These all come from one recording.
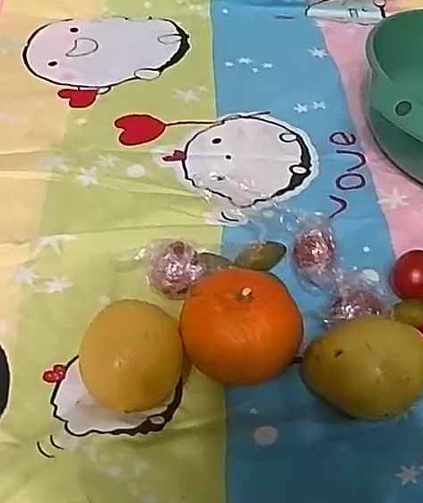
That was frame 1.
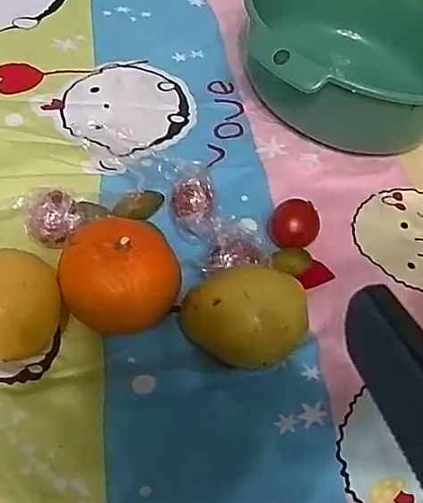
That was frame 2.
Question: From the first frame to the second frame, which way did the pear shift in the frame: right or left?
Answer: left

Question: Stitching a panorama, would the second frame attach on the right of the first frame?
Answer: yes

